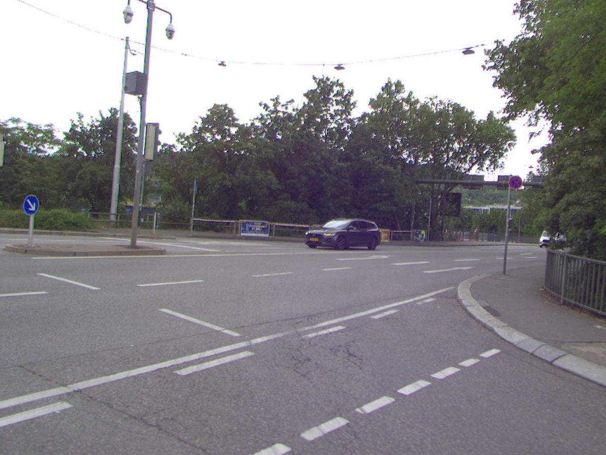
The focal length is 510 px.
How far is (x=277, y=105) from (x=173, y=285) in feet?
111

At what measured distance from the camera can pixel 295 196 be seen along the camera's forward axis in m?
40.9

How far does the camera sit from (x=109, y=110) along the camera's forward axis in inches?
1357

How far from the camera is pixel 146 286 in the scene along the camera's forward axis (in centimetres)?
854

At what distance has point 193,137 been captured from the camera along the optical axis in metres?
34.8

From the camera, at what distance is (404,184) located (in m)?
41.9

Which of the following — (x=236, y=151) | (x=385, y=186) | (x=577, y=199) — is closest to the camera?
(x=577, y=199)

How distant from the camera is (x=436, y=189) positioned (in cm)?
5333

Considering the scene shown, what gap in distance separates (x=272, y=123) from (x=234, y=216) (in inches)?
293

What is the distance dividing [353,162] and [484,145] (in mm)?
12420

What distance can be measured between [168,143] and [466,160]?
28113mm

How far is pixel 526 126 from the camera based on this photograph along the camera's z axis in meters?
13.1

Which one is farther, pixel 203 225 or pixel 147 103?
pixel 203 225

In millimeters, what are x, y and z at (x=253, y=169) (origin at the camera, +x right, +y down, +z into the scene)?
(-3428, -3960, 36455)

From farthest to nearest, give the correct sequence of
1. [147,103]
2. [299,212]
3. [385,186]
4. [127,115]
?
[385,186] → [299,212] → [127,115] → [147,103]

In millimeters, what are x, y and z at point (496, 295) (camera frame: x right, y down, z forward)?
(4084, 1383, 10466)

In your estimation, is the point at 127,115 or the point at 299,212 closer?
the point at 127,115

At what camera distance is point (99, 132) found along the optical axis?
34.1 metres

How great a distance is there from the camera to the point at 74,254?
11.4 meters

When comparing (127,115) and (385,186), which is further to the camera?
(385,186)

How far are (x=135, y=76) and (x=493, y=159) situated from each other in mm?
44285

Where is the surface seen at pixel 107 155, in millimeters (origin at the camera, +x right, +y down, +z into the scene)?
(-12462, -4462, 33872)

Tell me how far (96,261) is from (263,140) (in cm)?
2551
